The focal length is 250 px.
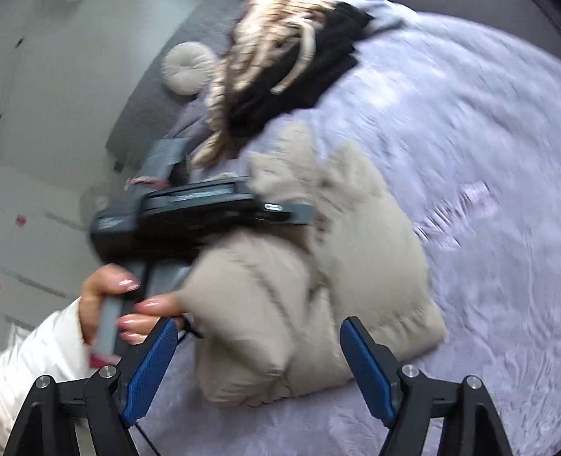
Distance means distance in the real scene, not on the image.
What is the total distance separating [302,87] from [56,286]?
93.46 inches

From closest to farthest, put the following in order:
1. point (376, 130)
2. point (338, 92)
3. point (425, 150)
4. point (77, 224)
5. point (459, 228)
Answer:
point (459, 228)
point (425, 150)
point (376, 130)
point (338, 92)
point (77, 224)

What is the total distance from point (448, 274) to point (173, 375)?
459 millimetres

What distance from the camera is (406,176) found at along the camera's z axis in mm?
272

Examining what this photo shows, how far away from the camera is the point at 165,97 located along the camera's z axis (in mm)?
1485

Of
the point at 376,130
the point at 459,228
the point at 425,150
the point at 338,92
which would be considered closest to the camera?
the point at 459,228

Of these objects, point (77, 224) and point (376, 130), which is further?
point (77, 224)

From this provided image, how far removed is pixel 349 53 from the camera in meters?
0.43

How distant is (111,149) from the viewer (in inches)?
68.84

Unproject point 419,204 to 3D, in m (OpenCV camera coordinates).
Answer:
(0.154, -0.029, 0.246)

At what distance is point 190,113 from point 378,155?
147.9 cm

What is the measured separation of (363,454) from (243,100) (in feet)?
2.30

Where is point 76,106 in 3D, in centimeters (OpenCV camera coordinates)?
(-165.1, -108.3, 137.8)

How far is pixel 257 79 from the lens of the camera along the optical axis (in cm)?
55.8

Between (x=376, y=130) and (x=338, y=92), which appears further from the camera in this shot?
(x=338, y=92)

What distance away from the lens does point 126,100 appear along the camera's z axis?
1526 millimetres

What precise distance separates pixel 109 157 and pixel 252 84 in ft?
6.55

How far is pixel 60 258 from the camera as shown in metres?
1.64

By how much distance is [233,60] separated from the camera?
1.796 feet

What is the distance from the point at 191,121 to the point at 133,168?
3.150 ft

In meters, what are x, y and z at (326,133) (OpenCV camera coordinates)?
(0.084, -0.169, 0.420)

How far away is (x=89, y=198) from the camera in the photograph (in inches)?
77.14
